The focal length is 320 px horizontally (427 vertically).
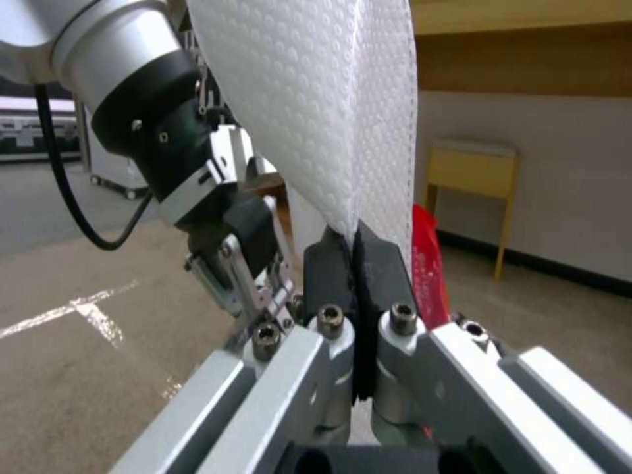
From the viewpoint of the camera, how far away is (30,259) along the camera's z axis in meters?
1.32

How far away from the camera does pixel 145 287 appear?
1.17m

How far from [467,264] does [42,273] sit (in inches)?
67.60

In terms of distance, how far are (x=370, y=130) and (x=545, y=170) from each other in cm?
154.1

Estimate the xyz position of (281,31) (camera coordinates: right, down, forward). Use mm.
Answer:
(-12, -54, 111)

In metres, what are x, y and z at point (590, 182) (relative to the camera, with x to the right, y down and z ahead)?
(1.087, -0.160, 1.258)

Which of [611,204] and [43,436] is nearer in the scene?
[43,436]

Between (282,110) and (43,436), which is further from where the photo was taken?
(43,436)

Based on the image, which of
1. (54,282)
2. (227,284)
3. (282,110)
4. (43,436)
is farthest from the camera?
(54,282)

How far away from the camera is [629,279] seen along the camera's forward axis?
4.008 feet

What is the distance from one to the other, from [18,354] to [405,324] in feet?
3.63

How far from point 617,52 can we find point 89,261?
6.704ft

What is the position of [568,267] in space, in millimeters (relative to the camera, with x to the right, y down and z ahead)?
(1053, 97, 1326)

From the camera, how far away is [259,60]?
0.11m

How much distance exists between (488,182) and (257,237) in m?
1.28

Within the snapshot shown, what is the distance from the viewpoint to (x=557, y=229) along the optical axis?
4.396 feet

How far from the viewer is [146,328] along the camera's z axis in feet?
3.14

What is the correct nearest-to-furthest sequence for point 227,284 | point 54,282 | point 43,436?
point 227,284, point 43,436, point 54,282

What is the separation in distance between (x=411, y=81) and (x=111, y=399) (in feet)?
2.74

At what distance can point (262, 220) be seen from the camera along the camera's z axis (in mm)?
227

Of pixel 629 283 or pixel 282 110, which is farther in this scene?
pixel 629 283

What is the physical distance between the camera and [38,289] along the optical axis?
1113mm

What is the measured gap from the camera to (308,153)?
0.385 ft
